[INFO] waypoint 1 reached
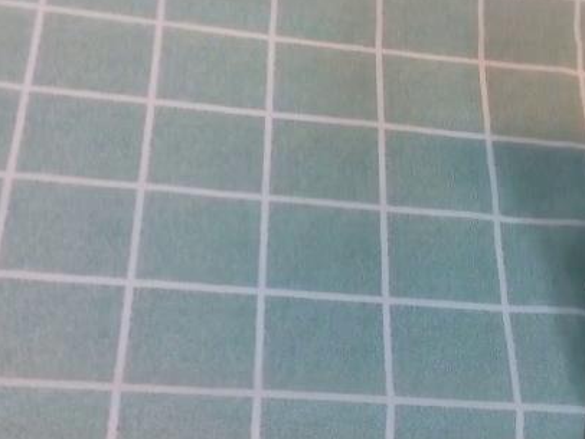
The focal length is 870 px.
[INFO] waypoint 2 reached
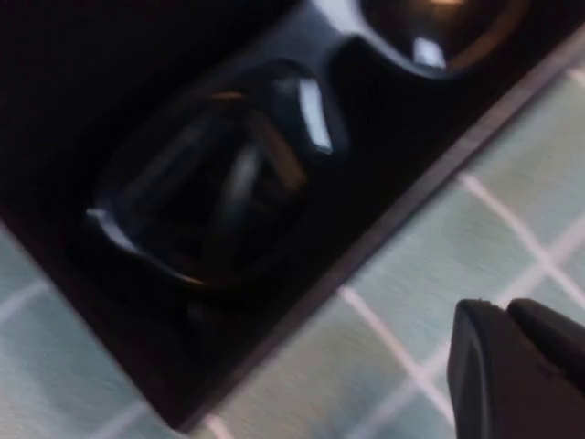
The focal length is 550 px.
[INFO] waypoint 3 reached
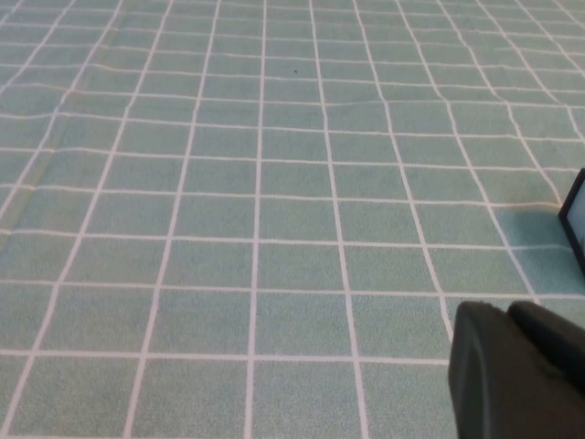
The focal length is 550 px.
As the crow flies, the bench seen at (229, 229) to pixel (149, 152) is nine centimetres.
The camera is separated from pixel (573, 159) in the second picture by sixteen centimetres.
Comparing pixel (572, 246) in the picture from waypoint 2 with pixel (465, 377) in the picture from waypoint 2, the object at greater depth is pixel (572, 246) in the picture from waypoint 2.
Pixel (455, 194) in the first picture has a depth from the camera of thirty-five centimetres.
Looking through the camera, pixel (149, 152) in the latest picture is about thirty-seven centimetres away.
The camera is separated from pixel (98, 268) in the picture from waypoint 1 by thirty-two centimetres.
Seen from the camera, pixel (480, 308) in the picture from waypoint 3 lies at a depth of eleven centimetres.
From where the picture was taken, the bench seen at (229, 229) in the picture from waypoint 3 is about thirty-one centimetres away.
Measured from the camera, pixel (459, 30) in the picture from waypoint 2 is thirteen centimetres away.
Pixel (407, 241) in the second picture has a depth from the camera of fifteen centimetres.
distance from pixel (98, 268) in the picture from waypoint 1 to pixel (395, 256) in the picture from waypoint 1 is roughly eleven centimetres
